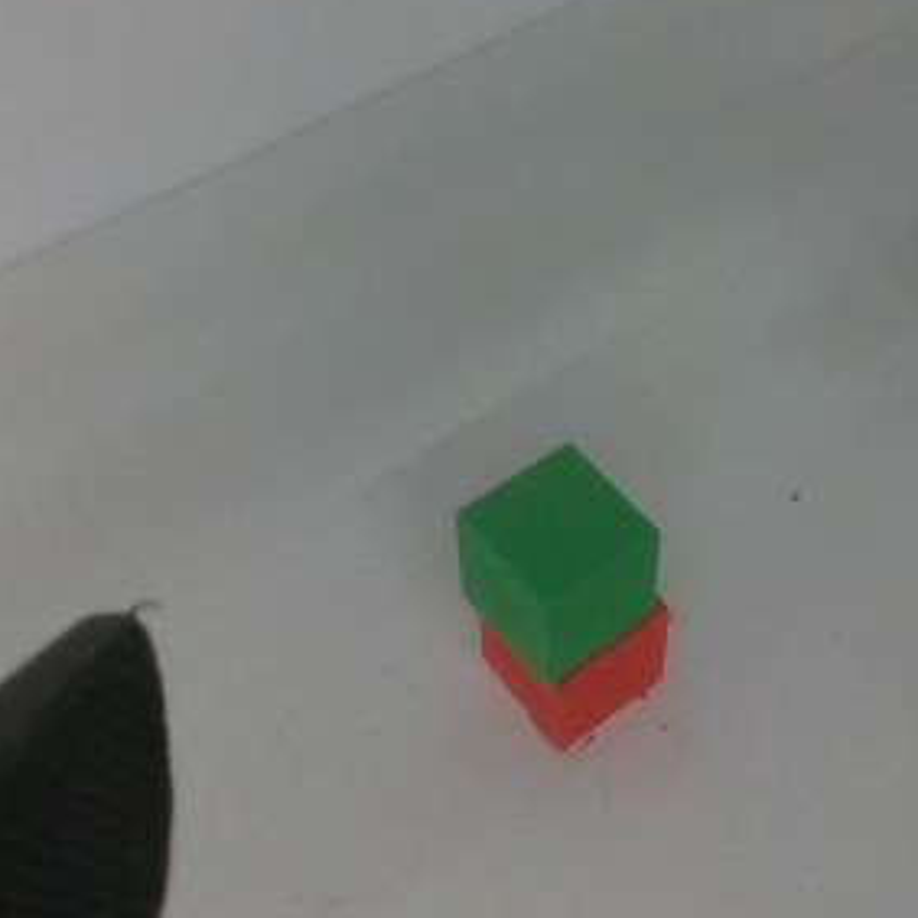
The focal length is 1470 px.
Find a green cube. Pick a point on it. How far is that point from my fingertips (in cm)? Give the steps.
Where the fingertips would meet: pixel (611, 716), depth ≈ 11.9 cm
Green cube: pixel (558, 542), depth ≈ 49.0 cm
Forward = object depth - fingertip depth = 49.0 - 11.9 = 37.1 cm
Right of the fingertips ≈ -0.5 cm
Down from the fingertips ≈ 3.9 cm
Total distance = √(forward² + right² + down²) = √(37.1² + (-0.5)² + 3.9²) = 37.3 cm
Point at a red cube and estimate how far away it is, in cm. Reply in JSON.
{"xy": [616, 675], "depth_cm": 54.0}
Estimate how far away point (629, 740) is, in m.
0.56
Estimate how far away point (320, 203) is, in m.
0.78
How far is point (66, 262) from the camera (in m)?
0.74
